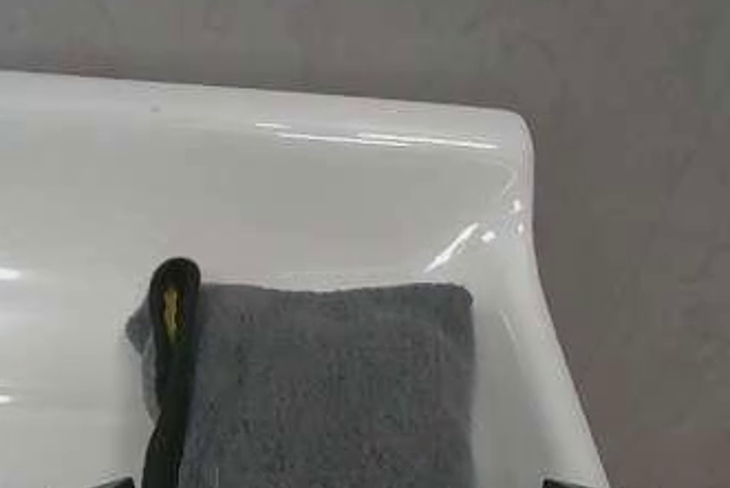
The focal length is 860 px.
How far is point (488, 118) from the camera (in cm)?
29.2
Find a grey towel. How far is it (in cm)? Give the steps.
Position in the image: (325, 444)
Edges: (186, 427), (468, 427)
Size in pixels = 468 - 186 = 282 px
Physical size ≈ 7.4 cm
Depth = focal length × physical size / size in pixels = 860 × 7.4 / 282 = 22.6 cm
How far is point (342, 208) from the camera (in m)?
0.284
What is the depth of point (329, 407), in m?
0.223
